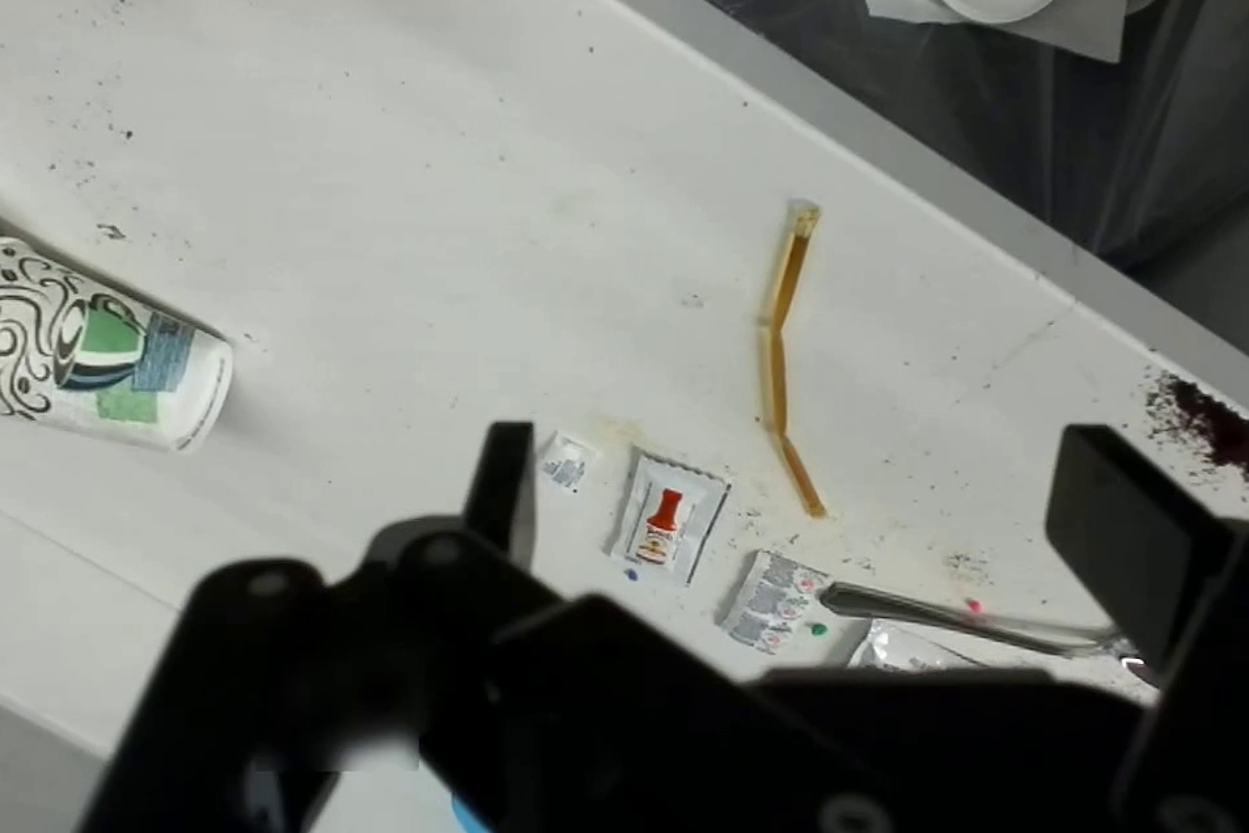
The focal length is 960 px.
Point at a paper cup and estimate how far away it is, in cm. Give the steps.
Location: (75, 350)
Edge pixels: (59, 427), (90, 277)
Apparent size = √((90 − 59)² + (427 − 277)²) = 153 px
Real size ≈ 7.6 cm
Depth = focal length × real size / apparent size = 960 × 7.6 / 153 = 47.7 cm
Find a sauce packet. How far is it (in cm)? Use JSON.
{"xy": [668, 523], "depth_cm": 46.2}
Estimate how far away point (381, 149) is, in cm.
37.8
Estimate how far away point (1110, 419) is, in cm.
35.3
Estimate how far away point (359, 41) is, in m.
0.349
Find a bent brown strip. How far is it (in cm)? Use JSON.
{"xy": [777, 375], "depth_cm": 38.6}
